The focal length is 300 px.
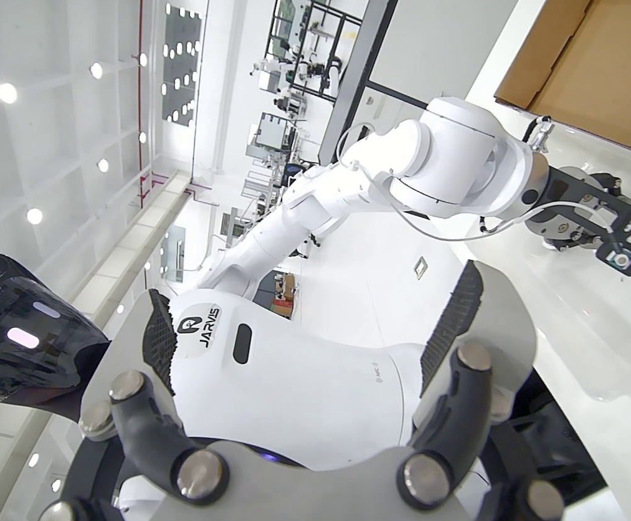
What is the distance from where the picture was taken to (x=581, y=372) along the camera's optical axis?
351 millimetres

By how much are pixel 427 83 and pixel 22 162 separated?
14.894ft

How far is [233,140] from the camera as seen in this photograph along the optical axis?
540.7cm

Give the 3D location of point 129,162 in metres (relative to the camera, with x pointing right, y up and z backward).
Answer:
(-3.291, 1.694, -5.224)

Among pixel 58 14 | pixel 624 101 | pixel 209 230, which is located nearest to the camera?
pixel 624 101

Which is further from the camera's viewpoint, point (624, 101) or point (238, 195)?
point (238, 195)

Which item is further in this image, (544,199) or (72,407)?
(72,407)

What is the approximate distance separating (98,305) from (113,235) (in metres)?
1.393

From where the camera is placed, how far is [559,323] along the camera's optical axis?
395mm

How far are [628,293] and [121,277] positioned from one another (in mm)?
5588

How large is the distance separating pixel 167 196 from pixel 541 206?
6402 mm

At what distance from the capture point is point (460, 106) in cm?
25.8

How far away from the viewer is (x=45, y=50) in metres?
3.314

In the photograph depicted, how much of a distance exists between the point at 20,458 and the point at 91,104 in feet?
14.966

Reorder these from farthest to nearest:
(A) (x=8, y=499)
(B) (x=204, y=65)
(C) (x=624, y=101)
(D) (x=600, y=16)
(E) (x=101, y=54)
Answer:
(B) (x=204, y=65)
(E) (x=101, y=54)
(A) (x=8, y=499)
(D) (x=600, y=16)
(C) (x=624, y=101)

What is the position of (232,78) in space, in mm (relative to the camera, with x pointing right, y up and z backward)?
(-1402, 2961, -4919)

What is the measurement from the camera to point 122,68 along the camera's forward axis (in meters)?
4.530

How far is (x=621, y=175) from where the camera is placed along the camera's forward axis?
0.358 meters

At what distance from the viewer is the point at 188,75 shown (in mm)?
5135

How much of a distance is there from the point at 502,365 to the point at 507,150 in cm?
28.1

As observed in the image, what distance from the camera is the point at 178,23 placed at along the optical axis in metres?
4.775

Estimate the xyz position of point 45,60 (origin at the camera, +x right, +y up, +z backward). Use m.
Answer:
(-3.161, 2.342, -3.350)
